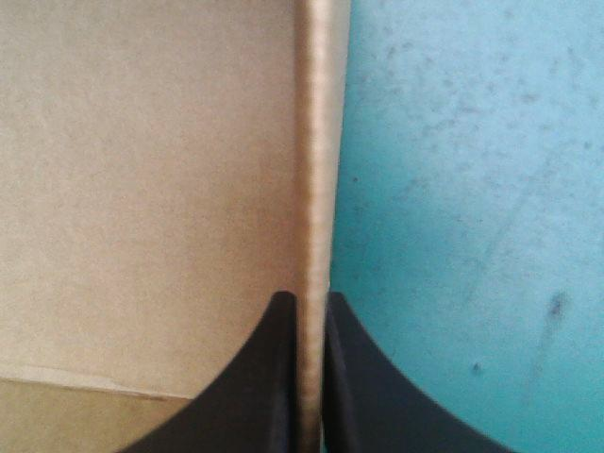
I'd like to know which is nearer the camera: the surface at (122,282) or the surface at (522,106). Tell me briefly.
=> Going with the surface at (522,106).
What depth does the camera see the surface at (522,59) at? Tell me briefly.
=> 15.9 cm, roughly.
What is the depth value of the surface at (510,426)? Tell me briefly.
=> Around 18.1 cm.
How long would a straight line from the surface at (558,83) to the surface at (510,426) be? Tell me briefly.
=> Just about 12.8 cm.
